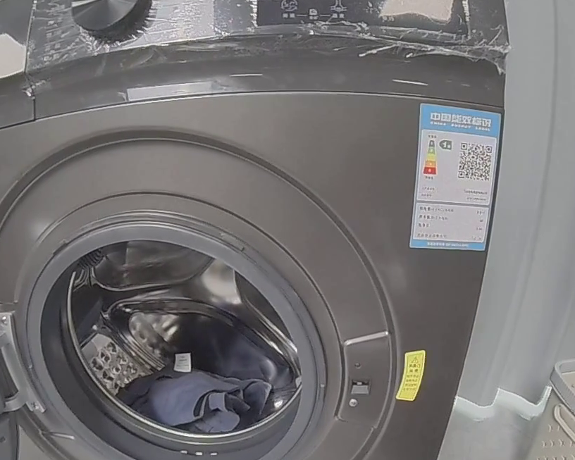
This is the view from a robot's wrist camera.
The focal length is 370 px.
Between point column 96, row 324 and point column 474, row 32, the greater distance from the camera belongs to point column 96, row 324.
In this image, the depth of the drum @ column 170, row 313 is roughly twenty-six inches.
The camera is separated from point column 423, row 27 by ten inches.
From the viewpoint of this photo, point column 155, row 220 is twelve inches away.
The distance from point column 353, row 101 to the drum @ column 170, row 313 is twenty-one inches.
Going straight from point column 154, row 389 to point column 474, row 32 covers twenty-four inches.
In this image, the depth of point column 154, row 389 is roughly twenty-one inches.
Point column 391, row 241 appears at a camera distance of eleven inches.
